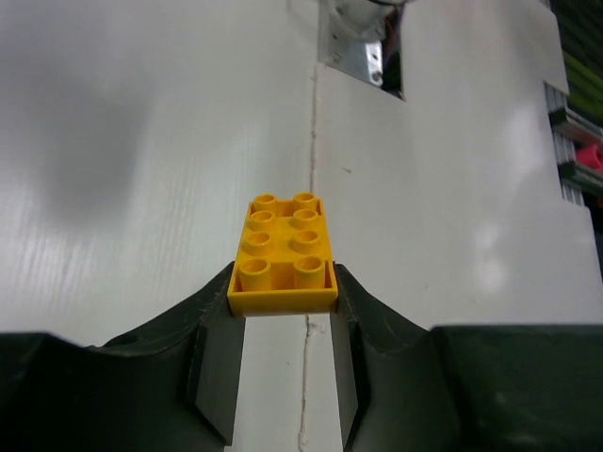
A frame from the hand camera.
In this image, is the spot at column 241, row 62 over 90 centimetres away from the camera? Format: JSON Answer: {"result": false}
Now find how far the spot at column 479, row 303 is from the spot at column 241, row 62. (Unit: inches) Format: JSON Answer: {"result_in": 15.4}
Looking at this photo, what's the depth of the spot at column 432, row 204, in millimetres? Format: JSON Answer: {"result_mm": 454}
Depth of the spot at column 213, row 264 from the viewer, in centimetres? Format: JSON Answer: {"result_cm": 30.1}
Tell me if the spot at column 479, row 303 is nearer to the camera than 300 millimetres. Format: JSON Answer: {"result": false}
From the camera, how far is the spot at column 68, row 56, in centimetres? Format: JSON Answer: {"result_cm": 27.8}
